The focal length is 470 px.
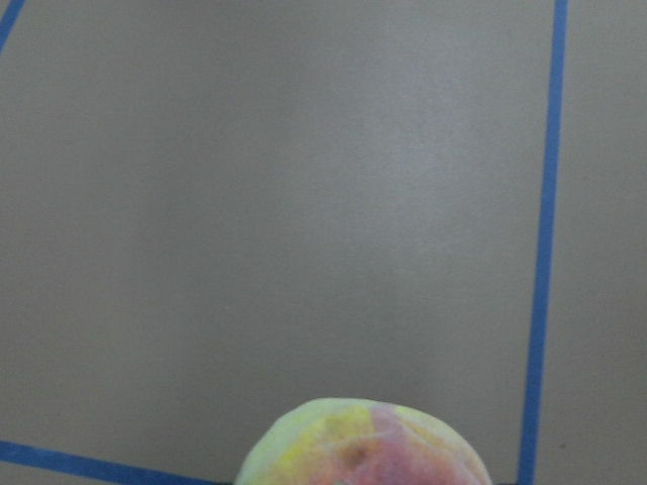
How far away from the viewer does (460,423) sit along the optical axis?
274 mm

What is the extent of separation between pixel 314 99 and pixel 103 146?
0.487ft

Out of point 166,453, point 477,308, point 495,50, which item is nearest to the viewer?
point 166,453

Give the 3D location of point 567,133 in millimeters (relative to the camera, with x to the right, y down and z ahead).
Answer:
(173, -76, 331)

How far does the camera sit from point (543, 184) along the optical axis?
319 millimetres

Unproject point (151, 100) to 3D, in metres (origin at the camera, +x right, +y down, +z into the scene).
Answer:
(-0.121, -0.099, 0.328)

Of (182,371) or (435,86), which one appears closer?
(182,371)

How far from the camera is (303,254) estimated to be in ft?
0.985

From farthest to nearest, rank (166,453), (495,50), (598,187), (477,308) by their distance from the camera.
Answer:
(495,50) → (598,187) → (477,308) → (166,453)

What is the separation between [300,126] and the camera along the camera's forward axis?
0.326m

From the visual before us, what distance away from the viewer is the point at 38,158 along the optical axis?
1.026 feet

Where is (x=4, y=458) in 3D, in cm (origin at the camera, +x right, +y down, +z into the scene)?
(-18.0, 12.3, 26.1)

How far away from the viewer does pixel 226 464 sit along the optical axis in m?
0.265

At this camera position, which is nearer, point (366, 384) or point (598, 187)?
point (366, 384)

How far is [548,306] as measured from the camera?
295mm

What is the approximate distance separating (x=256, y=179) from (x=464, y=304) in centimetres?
15.8

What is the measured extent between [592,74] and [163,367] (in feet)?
1.193

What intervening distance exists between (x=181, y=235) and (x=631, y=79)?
0.345 meters

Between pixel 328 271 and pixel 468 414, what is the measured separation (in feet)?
0.393

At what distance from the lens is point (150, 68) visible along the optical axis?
0.335 m

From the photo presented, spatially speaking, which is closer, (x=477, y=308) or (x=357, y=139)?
(x=477, y=308)

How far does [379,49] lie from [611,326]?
247 mm

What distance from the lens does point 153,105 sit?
0.326 metres
